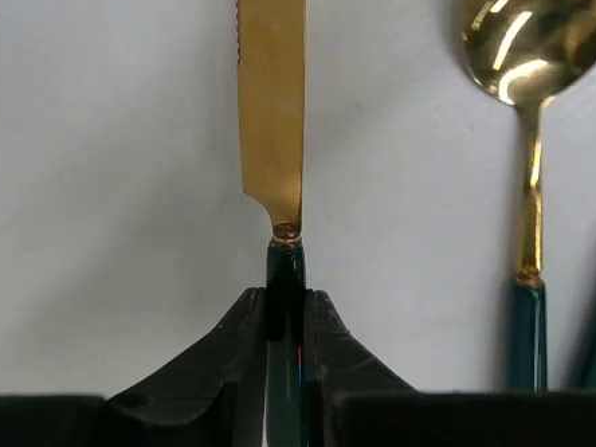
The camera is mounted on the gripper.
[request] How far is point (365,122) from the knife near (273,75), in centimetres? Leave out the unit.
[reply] 3.9
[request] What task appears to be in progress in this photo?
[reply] The gripper appears to be picking up or setting down a knife.
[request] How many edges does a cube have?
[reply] A cube has twelve edges.
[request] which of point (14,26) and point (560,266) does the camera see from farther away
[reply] point (560,266)
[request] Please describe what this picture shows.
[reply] A dark gripper holds a gold-coloured knife by its dark green handle above a pale surface, with a matching spoon and part of another dark handle to the right.
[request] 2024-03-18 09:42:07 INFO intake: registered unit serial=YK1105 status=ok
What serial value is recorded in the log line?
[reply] YK1105
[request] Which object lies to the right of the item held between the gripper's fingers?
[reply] A gold-coloured spoon with a dark green handle lies to the right of the held knife.
